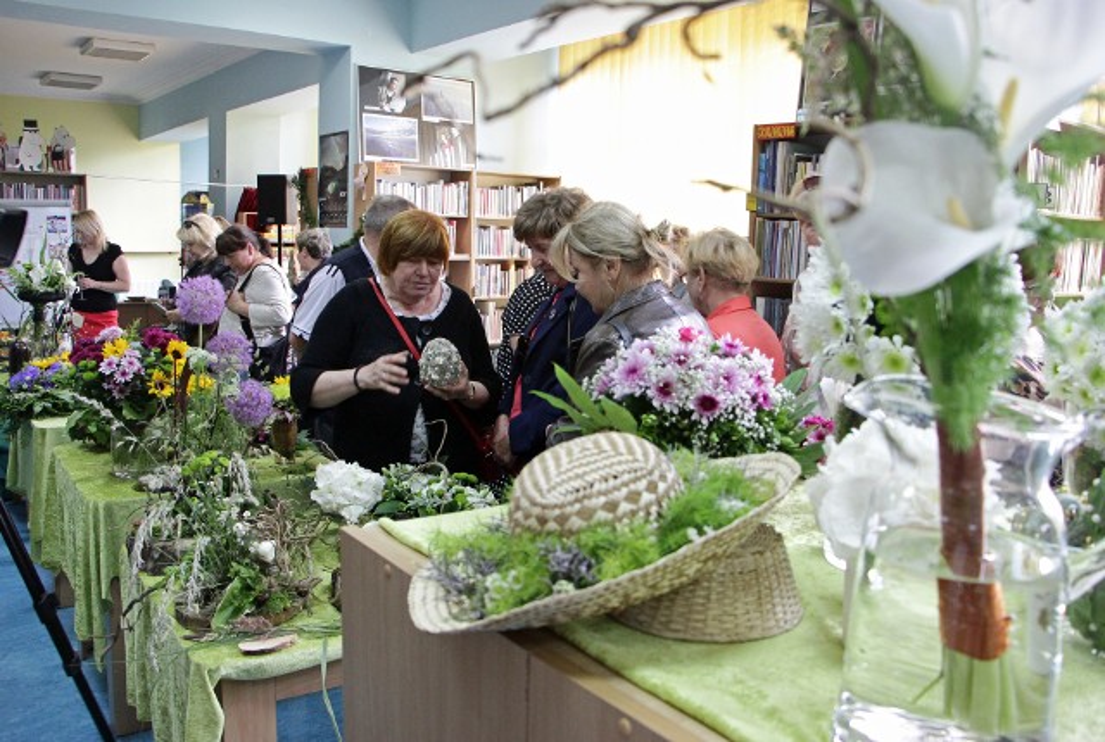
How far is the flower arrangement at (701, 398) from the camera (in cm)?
130.9
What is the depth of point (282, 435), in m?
2.89
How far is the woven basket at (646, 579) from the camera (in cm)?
86.7
